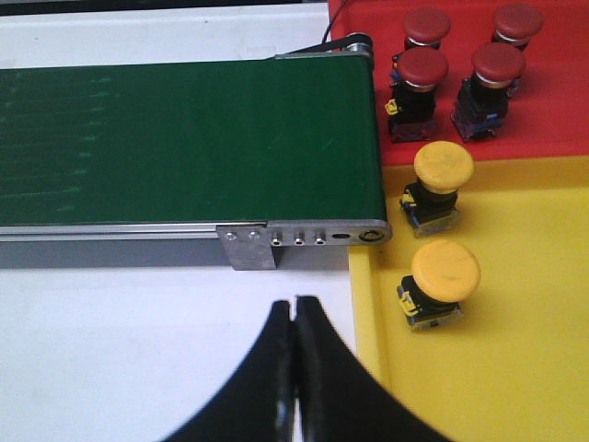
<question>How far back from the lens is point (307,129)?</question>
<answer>33.1 centimeters</answer>
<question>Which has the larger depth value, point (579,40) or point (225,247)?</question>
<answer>point (579,40)</answer>
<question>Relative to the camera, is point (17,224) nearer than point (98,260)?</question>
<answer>yes</answer>
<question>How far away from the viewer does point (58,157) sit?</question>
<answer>33.0 centimeters</answer>
